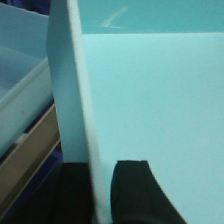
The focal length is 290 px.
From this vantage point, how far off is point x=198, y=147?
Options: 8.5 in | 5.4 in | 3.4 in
8.5 in
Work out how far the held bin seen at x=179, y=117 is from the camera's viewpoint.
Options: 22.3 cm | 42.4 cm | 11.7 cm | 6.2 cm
22.3 cm
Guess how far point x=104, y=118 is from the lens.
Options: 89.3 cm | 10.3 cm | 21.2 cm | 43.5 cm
21.2 cm
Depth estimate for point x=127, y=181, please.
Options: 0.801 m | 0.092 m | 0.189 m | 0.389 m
0.092 m
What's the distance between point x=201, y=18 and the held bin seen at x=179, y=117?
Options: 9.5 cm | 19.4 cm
9.5 cm
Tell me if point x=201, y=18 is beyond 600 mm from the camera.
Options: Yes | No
No
